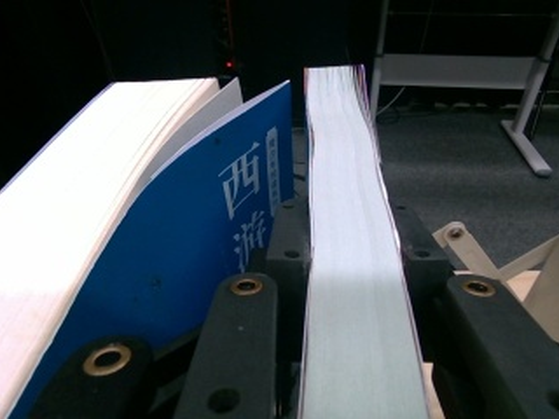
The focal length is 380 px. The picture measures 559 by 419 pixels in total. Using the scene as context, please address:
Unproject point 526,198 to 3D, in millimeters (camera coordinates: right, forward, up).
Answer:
(980, 1427, 45)

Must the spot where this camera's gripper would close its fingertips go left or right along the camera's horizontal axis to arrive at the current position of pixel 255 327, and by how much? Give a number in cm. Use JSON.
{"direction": "left", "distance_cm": 2.2}

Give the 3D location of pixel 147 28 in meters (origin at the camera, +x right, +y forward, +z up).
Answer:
(-0.425, 1.259, 0.586)

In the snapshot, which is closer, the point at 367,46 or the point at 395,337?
the point at 395,337

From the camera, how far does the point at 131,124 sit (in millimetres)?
130

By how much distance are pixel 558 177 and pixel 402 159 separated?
655 millimetres

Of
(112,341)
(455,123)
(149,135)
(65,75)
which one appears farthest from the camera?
(455,123)

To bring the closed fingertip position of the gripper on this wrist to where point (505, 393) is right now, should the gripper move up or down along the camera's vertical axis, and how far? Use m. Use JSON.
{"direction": "down", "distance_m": 0.018}

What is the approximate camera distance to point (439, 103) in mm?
2082

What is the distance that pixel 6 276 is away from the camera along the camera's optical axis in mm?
81

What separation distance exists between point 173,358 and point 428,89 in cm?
226.6

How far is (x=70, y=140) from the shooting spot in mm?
123

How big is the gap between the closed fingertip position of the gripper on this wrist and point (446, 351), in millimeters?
48

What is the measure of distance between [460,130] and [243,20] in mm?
1197

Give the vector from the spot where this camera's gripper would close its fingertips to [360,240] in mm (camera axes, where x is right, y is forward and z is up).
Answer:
(0, -27, 0)

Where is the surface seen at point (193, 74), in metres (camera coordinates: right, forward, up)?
(-0.306, 1.381, 0.485)

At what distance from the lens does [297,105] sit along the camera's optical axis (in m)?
1.861

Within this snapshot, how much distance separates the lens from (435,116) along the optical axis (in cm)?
202.7

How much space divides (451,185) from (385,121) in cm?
63.2

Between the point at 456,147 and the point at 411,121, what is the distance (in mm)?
328

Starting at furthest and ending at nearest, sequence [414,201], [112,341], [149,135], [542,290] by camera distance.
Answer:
1. [414,201]
2. [542,290]
3. [149,135]
4. [112,341]

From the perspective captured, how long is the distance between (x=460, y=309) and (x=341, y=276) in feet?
0.078

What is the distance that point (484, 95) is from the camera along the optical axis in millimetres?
2025

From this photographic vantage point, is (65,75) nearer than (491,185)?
Yes

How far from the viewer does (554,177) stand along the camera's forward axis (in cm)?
152.3

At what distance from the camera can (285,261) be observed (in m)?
0.079

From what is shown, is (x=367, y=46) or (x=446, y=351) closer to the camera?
(x=446, y=351)
